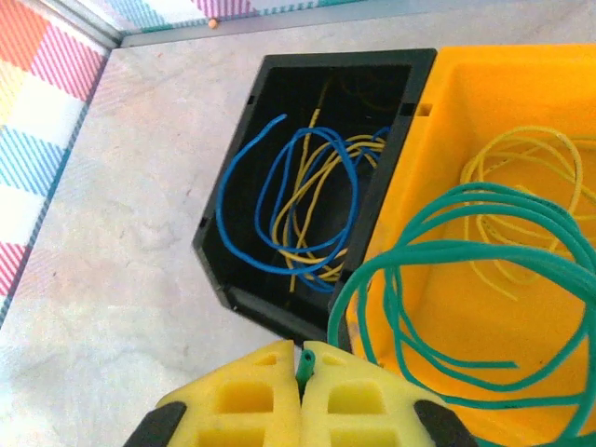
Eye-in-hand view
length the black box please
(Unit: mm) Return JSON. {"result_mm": 185}
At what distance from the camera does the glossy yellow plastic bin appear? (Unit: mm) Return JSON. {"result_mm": 181}
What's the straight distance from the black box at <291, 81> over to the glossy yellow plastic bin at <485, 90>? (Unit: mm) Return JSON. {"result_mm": 123}
